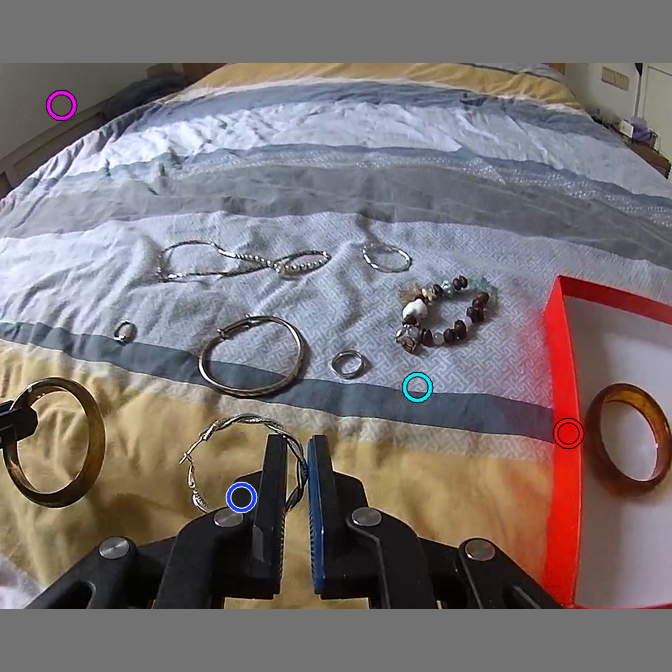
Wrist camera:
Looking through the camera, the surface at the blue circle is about 0.08 m away.
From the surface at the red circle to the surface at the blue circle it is 0.17 m.
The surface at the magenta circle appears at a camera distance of 1.15 m.
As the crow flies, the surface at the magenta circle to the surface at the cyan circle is 2.03 m.
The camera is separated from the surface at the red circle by 0.16 m.
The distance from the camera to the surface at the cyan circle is 0.22 m.
